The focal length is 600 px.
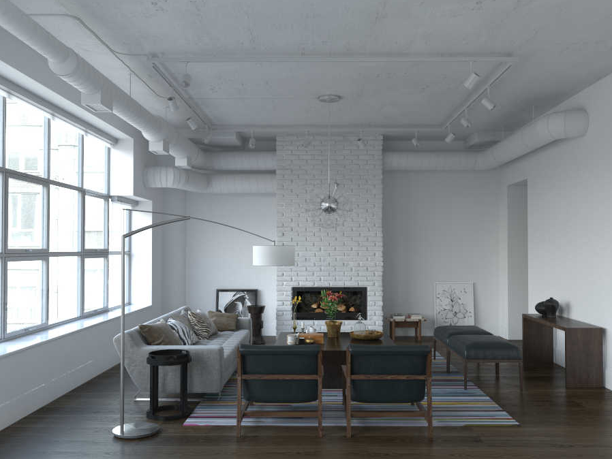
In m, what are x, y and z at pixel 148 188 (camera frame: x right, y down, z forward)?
(-2.33, -0.61, 8.96)

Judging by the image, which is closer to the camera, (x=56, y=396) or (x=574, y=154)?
(x=56, y=396)

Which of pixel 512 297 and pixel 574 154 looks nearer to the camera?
pixel 574 154

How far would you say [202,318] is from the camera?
274 inches

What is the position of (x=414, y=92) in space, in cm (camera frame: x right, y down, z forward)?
(124, -157, 690)

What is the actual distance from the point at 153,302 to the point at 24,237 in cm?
2459

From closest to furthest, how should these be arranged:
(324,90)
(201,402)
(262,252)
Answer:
(201,402) < (262,252) < (324,90)

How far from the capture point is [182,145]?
26.0ft

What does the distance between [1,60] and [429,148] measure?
6.82 m

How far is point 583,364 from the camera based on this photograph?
6171 mm

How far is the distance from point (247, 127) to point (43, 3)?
4.61 metres

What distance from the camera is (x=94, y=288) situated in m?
34.1

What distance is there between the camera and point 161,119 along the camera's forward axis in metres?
7.06

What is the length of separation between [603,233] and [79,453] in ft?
17.5

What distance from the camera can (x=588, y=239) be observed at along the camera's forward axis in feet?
21.7

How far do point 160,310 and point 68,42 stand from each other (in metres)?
5.24

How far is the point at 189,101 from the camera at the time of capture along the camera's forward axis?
7176mm

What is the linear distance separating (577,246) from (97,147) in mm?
30533

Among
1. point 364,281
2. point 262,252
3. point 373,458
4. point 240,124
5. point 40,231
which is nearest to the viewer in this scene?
point 373,458

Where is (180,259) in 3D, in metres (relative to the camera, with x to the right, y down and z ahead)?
(-2.05, 0.50, 9.89)

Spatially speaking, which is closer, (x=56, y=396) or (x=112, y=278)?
(x=56, y=396)

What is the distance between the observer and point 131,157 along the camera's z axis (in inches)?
325

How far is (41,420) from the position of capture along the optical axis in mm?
5063
